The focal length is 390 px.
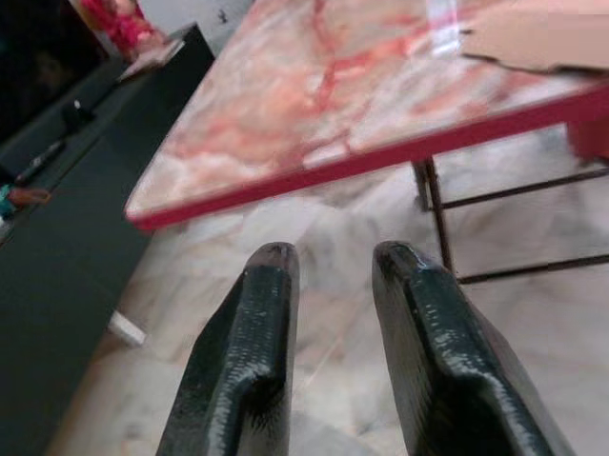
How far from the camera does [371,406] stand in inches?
34.25

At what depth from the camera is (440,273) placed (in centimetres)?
7.4

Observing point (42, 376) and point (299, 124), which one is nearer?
point (299, 124)

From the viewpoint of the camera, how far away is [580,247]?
93.0 cm

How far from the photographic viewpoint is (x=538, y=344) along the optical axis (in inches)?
32.62

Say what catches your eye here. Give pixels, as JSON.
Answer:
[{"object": "cardboard", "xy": [542, 33]}]

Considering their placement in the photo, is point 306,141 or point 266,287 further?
point 306,141

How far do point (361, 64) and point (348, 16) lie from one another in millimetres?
176

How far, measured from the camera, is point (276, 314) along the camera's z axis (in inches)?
2.55

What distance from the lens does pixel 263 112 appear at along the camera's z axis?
0.362m

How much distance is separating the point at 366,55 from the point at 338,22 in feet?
0.490

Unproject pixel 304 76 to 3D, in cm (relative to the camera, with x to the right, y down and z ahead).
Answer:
(0.0, -15.4, 38.9)

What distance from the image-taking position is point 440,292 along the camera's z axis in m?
0.069

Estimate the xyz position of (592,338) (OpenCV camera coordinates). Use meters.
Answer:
(0.603, 0.232, 0.803)

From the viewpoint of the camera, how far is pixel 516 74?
241mm

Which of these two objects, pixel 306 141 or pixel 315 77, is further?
pixel 315 77

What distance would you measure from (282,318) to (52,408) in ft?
3.434
